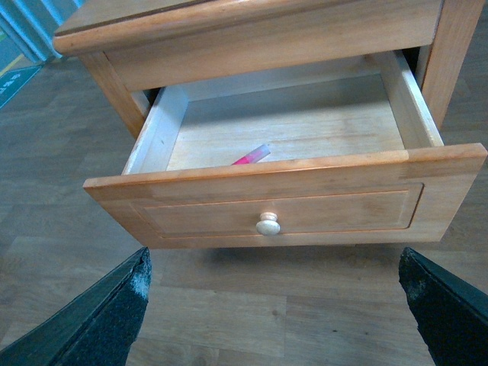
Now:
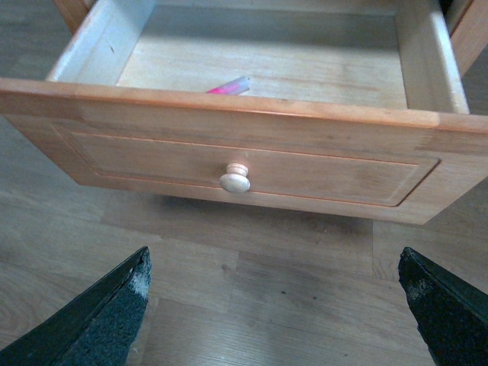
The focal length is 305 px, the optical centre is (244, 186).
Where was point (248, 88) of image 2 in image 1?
[269, 152]
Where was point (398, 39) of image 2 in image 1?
[386, 91]
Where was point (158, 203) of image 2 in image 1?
[209, 261]
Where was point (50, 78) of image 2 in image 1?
[125, 172]
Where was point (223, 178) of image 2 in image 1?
[258, 225]
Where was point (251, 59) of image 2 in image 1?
[268, 128]
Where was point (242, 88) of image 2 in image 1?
[264, 153]
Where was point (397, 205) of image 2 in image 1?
[408, 226]
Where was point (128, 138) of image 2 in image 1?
[184, 205]
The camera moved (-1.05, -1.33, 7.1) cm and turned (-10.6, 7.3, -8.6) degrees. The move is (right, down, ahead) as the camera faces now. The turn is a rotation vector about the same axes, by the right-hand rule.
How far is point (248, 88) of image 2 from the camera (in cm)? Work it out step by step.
Same point in image 1: (269, 152)
Lens distortion: small
Corrected for the turn = (269, 152) rotated by (10.6, -7.3, 8.6) degrees = (240, 95)
Parallax in x = 240 − 248 = -8 px, too small to triangulate
Estimated depth ≈ 34.9 cm
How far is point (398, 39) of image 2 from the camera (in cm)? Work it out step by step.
Same point in image 1: (386, 91)
Lens distortion: small
Corrected for the turn = (386, 91) rotated by (10.6, -7.3, 8.6) degrees = (366, 53)
Parallax in x = 366 − 398 = -32 px
Pixels from centre = 366 − 244 = 122 px
Depth = (focal length × move right − pixels from centre × move ahead) / parallax = (305 × (-1.05) − 122 × 7.1) / (-32) = (-320.25 − 866.2) / (-32) = -1186.45 / (-32) = 37.1 cm
